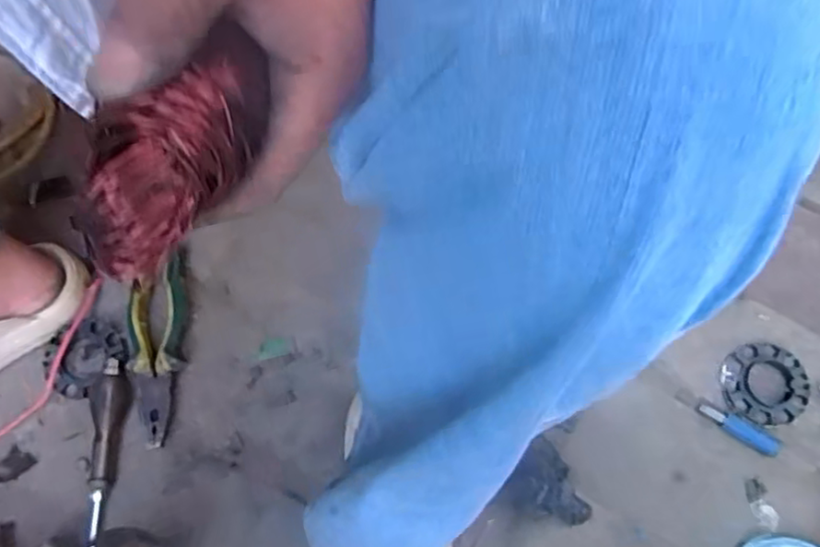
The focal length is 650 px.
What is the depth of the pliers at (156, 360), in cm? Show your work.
Edge pixels: (173, 251), (153, 448)
Physical size across the line of sight ≈ 18.5 cm
Size in pixels = sqrt((173 - 153)^2 + (448 - 251)^2) = 198 px
Distance = focal length * physical size / size in pixels = 650 * 18.5 / 198 = 60.7 cm
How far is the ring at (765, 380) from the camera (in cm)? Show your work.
Edge pixels: (719, 383), (810, 383)
Physical size across the line of sight ≈ 8.3 cm
Size in pixels = 810 - 719 = 91 px
Distance = focal length * physical size / size in pixels = 650 * 8.3 / 91 = 59.3 cm
